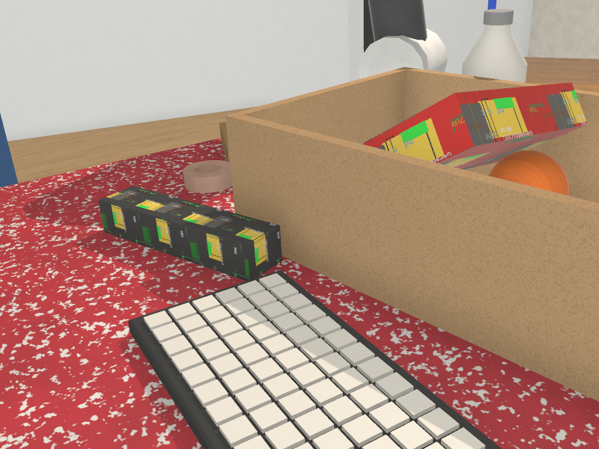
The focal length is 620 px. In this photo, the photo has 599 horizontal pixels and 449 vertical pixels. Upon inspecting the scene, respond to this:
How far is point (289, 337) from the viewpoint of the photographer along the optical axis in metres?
0.423

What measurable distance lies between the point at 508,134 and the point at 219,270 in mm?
262

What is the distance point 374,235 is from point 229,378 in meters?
0.157

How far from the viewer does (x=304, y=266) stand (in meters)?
0.545

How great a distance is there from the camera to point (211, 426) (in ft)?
1.152

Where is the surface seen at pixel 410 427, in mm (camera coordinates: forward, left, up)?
(339, -61, -111)

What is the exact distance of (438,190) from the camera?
0.411 m

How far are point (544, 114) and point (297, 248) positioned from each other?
23.3cm

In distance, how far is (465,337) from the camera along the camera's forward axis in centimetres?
43.6

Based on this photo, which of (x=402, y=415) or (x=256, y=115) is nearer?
(x=402, y=415)

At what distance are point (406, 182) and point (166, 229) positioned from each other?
240 millimetres

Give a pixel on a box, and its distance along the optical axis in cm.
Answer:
(193, 232), 54.3 cm

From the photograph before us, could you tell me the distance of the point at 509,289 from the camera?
0.395 metres

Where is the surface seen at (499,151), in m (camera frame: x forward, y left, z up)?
(0.529, -0.171, 0.062)

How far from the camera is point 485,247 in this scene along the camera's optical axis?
398 mm

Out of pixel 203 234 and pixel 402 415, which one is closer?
pixel 402 415

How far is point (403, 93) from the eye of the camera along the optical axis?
0.710 metres

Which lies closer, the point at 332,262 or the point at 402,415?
the point at 402,415
